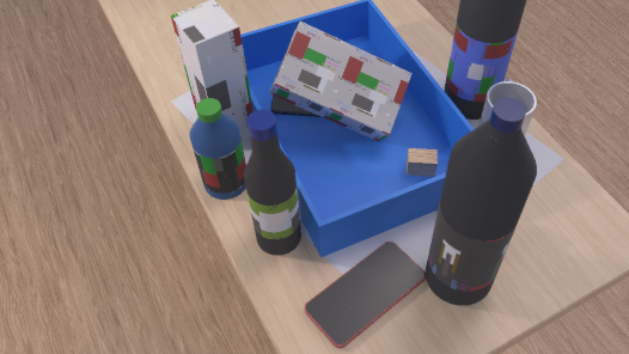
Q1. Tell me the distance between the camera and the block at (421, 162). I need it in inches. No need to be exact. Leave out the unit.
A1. 34

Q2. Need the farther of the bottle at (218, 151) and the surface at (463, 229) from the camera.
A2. bottle at (218, 151)

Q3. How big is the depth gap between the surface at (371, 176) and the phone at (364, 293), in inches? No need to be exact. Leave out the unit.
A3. 5

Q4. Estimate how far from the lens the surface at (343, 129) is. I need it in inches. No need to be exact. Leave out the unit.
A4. 38

